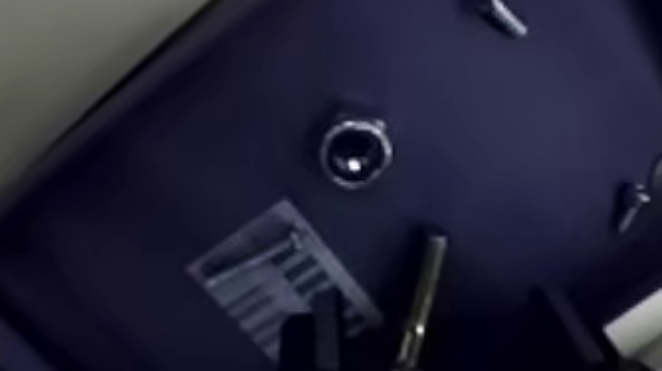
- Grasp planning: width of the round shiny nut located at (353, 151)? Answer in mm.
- Approximately 18 millimeters.
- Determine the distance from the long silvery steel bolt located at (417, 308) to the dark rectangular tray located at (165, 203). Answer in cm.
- Close to 7.6 centimeters.
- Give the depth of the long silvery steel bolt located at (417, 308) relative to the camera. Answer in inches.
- Depth: 8.4 inches.
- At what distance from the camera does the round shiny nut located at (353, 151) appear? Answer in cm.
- 19.3 centimeters, roughly.
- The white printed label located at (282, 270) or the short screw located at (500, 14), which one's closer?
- The short screw is closer to the camera.
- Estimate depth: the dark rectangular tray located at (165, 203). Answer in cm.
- About 20.5 centimeters from the camera.
